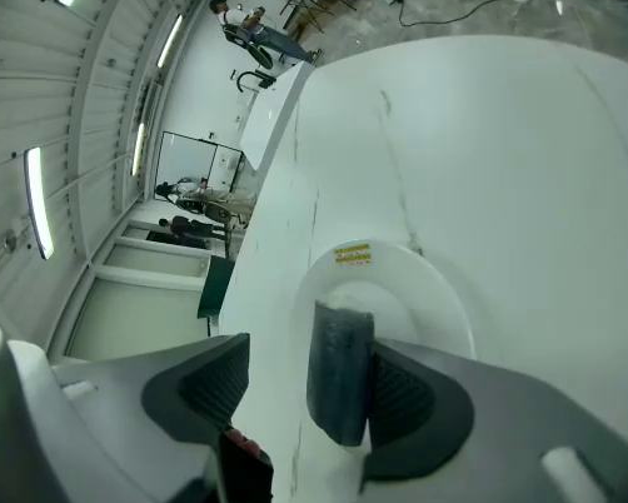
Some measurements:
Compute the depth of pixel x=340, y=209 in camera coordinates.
approx. 177 mm
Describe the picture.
A gripper's two jaws are near a dark, blocky object over a white plate on a white marbled table, with people and ceiling lights in the background.
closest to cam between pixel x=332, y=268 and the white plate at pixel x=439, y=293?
the white plate at pixel x=439, y=293
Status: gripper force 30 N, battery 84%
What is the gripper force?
30 N
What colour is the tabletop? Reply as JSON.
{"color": "white"}
